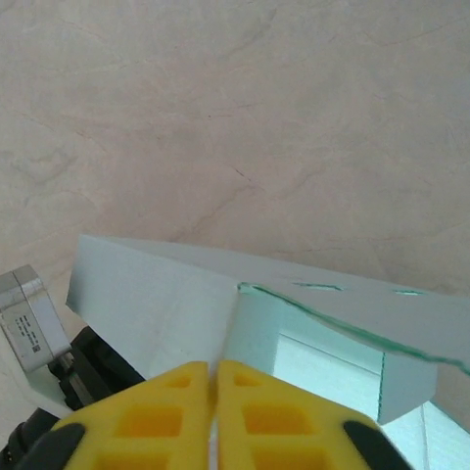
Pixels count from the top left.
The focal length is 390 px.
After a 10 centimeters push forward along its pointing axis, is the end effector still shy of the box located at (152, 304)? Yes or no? No.
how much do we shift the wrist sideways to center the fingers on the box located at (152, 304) Left: 2.1 centimeters.
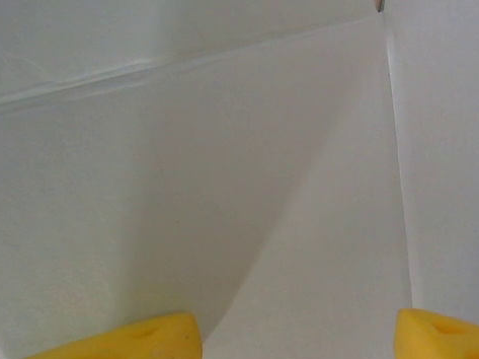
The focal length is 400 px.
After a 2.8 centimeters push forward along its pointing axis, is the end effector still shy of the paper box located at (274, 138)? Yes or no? No.
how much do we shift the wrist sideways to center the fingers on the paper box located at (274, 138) Left: 0.4 centimeters.
